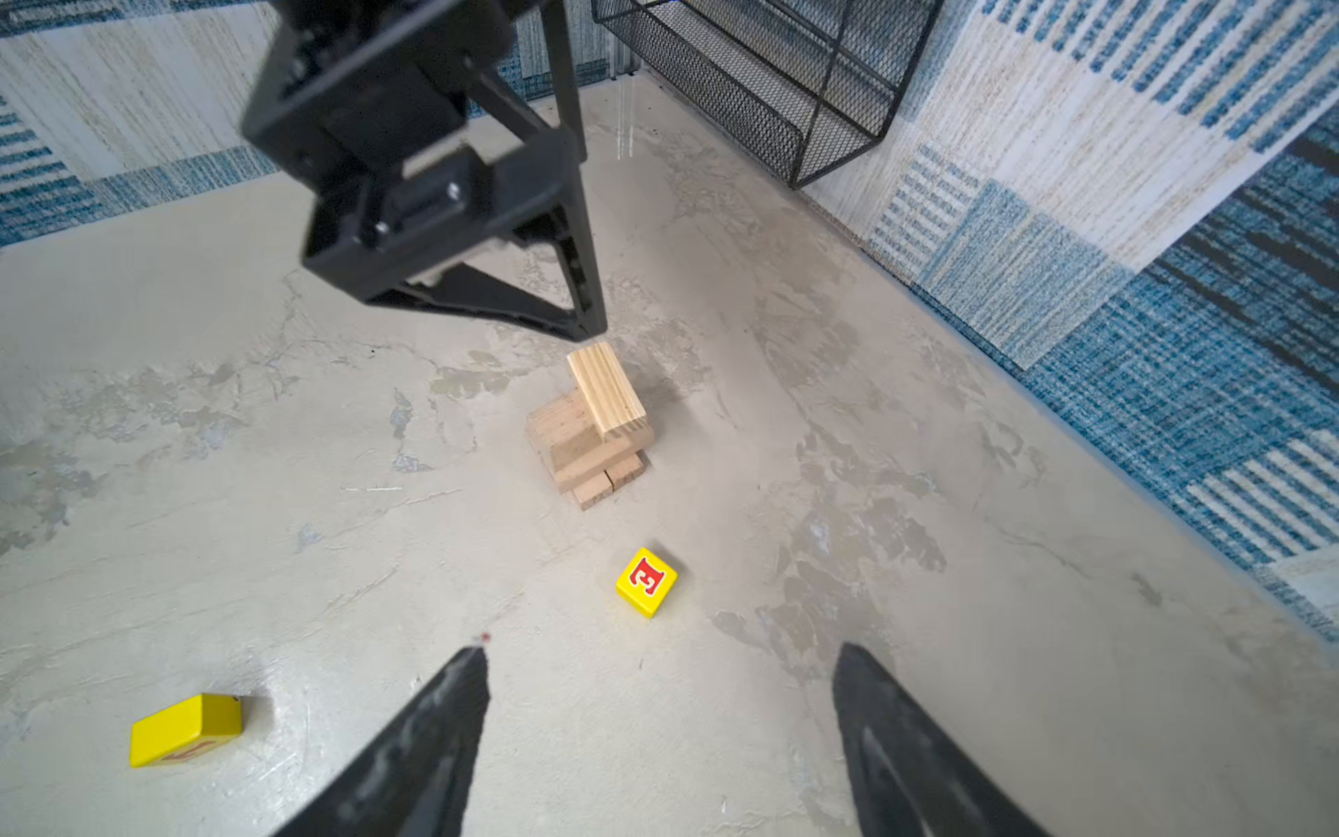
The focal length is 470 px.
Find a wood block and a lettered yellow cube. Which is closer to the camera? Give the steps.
Wood block: at (616, 408), depth ≈ 28.7 cm
Lettered yellow cube: at (183, 730), depth ≈ 22.6 cm
Depths: 22.6 < 28.7
Closer to the camera: lettered yellow cube
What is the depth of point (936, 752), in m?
0.067
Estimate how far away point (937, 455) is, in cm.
38.0
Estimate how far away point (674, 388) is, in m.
0.388
